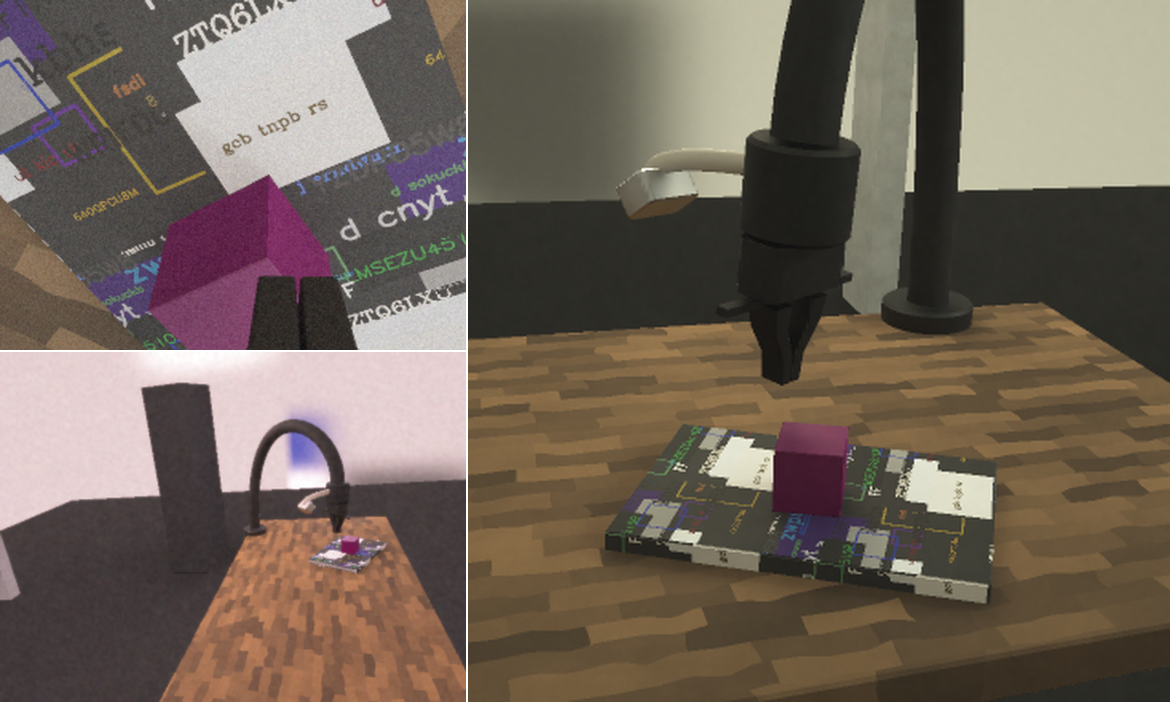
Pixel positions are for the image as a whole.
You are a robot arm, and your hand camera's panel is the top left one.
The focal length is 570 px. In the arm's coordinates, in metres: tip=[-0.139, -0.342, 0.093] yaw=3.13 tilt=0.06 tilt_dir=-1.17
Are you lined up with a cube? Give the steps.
Cube: pixel (228, 269)
Going straight down, the gripper lands at: (290, 150)
Gap right in the image ~ -0.018 m
Gap up in the image ~ -0.017 m
Image right, in the arm's axes = (cos(yaw), sin(yaw)) = (cos(3.13), sin(3.13)) = (-1.000, 0.012)
Image up, in the arm's axes = (-sin(yaw), cos(yaw)) = (-0.012, -1.000)
Move = gap right * image right + gap up * image up = -0.018 * (-1.000, 0.012) + (-0.017) * (-0.012, -1.000) = (0.018, 0.017) m
New position = tip + move = (-0.139, -0.342) + (0.018, 0.017) = (-0.121, -0.325) m
Distance to move = sqrt(0.018**2 + 0.017**2) = 0.025 m
Lined up (within 0.02 m)? 0.025 >= 0.02, so no
